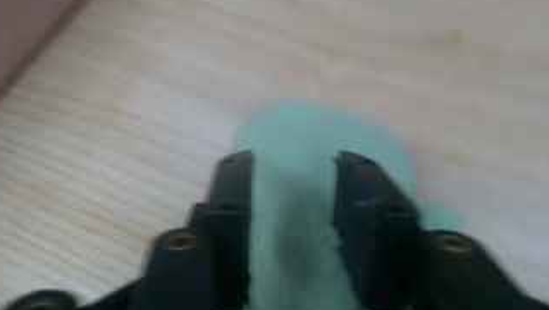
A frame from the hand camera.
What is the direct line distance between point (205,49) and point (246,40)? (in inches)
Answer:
0.9 inches.
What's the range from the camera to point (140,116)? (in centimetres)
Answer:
17.6 centimetres.
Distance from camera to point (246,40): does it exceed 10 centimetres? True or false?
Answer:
True.
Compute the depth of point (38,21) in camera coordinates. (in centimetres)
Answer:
19.0 centimetres.
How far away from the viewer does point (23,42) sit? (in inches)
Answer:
7.3 inches.
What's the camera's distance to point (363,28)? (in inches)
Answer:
7.5 inches.
